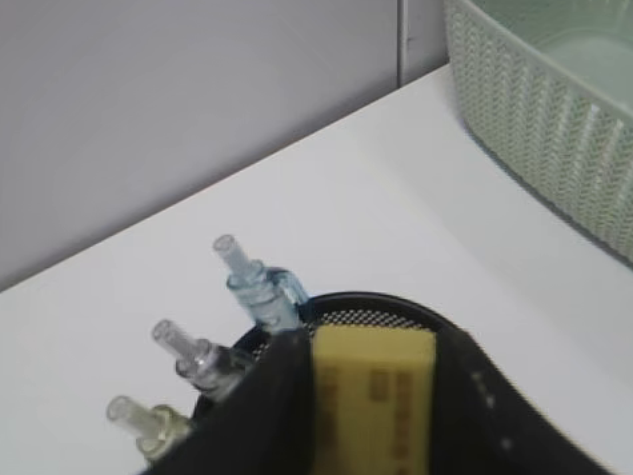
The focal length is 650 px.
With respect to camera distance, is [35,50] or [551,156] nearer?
[35,50]

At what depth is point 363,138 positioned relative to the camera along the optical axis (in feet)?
1.18

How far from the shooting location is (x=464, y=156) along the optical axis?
1.131ft

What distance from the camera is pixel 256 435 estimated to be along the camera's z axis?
84mm

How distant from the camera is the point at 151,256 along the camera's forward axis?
1.068 feet

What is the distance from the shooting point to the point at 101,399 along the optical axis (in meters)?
0.29

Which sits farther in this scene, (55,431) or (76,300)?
(76,300)

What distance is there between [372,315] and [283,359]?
9.7cm

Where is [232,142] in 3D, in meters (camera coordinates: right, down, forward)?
(-0.044, -0.050, 0.343)

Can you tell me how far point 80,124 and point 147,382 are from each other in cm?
11.3

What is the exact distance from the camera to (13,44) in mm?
245

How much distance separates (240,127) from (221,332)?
0.350 ft

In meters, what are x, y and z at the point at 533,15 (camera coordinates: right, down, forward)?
(0.120, -0.122, 0.351)

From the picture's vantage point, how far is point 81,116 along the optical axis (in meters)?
0.28

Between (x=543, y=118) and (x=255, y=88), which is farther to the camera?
(x=255, y=88)

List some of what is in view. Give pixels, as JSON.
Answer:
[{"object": "yellow eraser", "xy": [371, 439]}, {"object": "black mesh pen holder", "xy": [371, 300]}]

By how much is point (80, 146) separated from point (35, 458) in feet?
0.42

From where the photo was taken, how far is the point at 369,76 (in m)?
0.36
